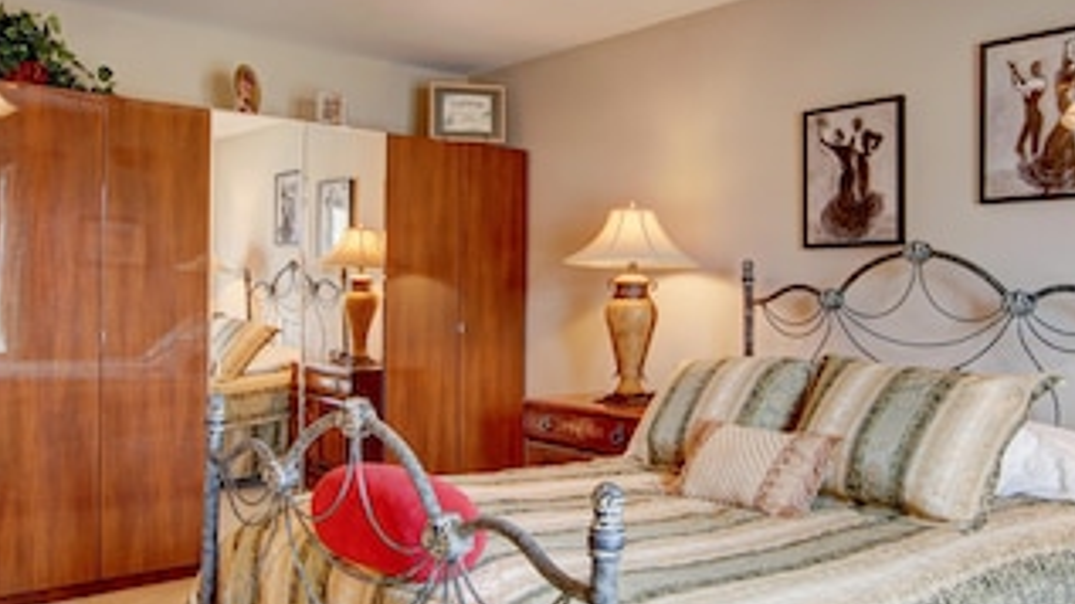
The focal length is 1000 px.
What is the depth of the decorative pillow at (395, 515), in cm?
198.8
